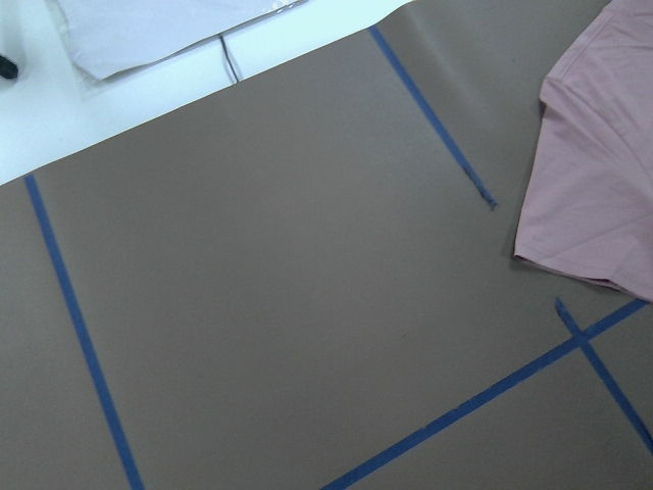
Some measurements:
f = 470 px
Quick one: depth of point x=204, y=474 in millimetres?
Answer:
Looks like 382 millimetres.
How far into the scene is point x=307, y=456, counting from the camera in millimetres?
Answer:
About 389 millimetres.
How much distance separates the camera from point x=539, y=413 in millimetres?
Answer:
The depth is 406 millimetres.
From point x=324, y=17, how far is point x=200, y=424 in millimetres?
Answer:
My estimate is 460 millimetres.
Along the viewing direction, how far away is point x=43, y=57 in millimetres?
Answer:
That's 533 millimetres.
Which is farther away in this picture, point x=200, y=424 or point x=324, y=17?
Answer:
Point x=324, y=17, by depth.
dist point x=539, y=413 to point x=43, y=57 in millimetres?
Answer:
Looks like 629 millimetres.
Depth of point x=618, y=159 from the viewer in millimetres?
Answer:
It's 492 millimetres away.
